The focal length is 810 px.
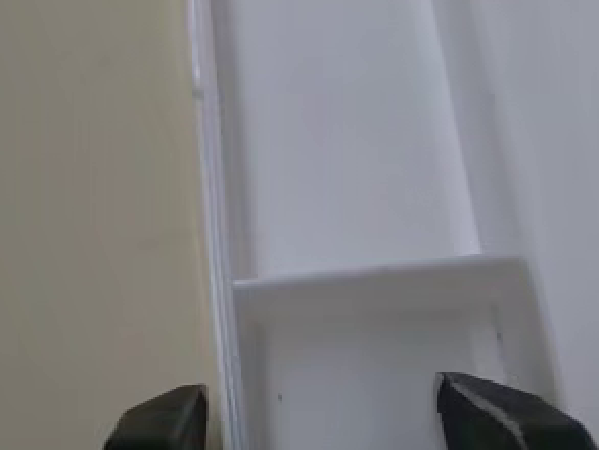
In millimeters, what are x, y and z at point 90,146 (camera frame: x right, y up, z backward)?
(-34, 13, -131)

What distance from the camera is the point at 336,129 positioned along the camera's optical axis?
130 millimetres

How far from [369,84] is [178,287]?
45mm

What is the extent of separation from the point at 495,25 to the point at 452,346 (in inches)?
2.32

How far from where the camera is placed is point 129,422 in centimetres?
8.0

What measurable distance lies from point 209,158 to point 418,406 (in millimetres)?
51

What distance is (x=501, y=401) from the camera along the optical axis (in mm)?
86

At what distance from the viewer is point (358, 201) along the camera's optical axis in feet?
0.409

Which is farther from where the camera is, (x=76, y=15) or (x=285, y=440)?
(x=76, y=15)

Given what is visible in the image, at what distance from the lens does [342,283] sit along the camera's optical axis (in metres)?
0.111

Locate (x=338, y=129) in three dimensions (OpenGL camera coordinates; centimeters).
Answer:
(0.6, 1.5, -13.0)

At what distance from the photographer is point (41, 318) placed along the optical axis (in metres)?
0.118

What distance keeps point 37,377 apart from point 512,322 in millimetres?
69

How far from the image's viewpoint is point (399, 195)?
0.411ft

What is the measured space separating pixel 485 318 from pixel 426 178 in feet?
0.081

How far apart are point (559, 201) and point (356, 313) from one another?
1.55 inches

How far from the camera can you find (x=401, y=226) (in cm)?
12.3

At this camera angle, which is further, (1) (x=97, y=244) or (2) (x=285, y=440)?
(1) (x=97, y=244)

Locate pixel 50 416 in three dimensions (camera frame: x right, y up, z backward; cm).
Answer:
(-3.6, -2.8, -11.2)

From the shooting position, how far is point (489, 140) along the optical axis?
0.129 metres
